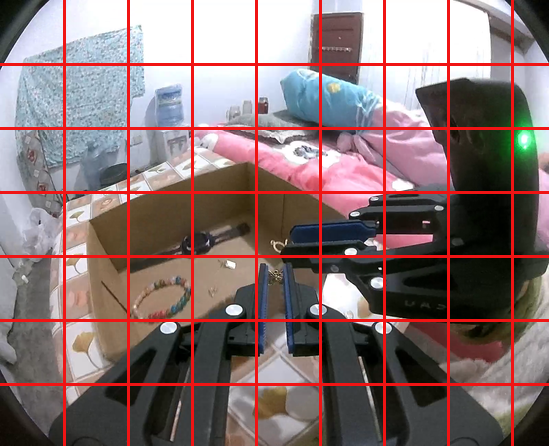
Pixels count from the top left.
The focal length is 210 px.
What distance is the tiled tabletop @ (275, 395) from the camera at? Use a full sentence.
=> The picture puts the tiled tabletop @ (275, 395) at a depth of 6.8 inches.
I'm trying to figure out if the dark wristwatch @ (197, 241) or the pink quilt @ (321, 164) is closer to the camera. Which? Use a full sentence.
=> Between the dark wristwatch @ (197, 241) and the pink quilt @ (321, 164), the one that comes first in depth is the dark wristwatch.
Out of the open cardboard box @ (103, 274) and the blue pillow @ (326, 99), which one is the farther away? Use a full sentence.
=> Comparing the blue pillow @ (326, 99) and the open cardboard box @ (103, 274), the more distant object is the blue pillow.
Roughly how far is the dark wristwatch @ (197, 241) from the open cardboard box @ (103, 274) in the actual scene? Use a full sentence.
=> The vector from the dark wristwatch @ (197, 241) to the open cardboard box @ (103, 274) has a length of 6.8 inches.
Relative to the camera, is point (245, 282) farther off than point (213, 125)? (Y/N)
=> N
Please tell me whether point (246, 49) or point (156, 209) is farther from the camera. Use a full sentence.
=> As for point (246, 49) and point (156, 209), the farther away is point (246, 49).
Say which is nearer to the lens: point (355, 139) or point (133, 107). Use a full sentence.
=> Looking at point (355, 139) and point (133, 107), what sits nearer the lens is point (355, 139).
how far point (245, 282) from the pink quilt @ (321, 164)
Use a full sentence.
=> Going straight from point (245, 282) to the pink quilt @ (321, 164) covers 14.9 inches.
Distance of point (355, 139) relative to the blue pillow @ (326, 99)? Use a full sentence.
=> The blue pillow @ (326, 99) and point (355, 139) are 8.3 inches apart.
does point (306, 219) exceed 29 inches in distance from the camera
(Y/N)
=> N
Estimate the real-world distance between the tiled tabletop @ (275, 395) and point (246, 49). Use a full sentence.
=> distance from the tiled tabletop @ (275, 395) to point (246, 49) is roughly 103.0 inches
